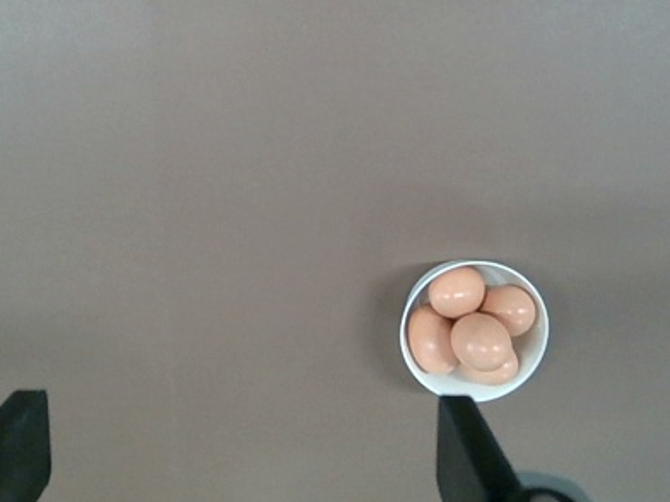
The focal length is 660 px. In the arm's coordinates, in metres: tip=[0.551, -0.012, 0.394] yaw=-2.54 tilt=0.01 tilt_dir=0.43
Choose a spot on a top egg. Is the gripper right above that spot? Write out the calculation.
Top egg: at (457, 292)
Spot straight below the gripper: (282, 186)
Gap right in the image ≈ 0.136 m
Gap up in the image ≈ -0.080 m
Image right, in the arm's axes = (cos(yaw), sin(yaw)) = (cos(-2.54), sin(-2.54)) = (-0.824, -0.566)
Image up, in the arm's axes = (-sin(yaw), cos(yaw)) = (0.566, -0.824)
Move = gap right × image right + gap up × image up = 0.136 × (-0.824, -0.566) + (-0.080) × (0.566, -0.824) = (-0.157, -0.011) m
Goal = tip + move = (0.551, -0.012) + (-0.157, -0.011) = (0.394, -0.023) m
Distance to move = √((-0.157)² + (-0.011)²) = 0.157 m
Lined up (within 0.02 m)? 0.157 ≥ 0.02, so no
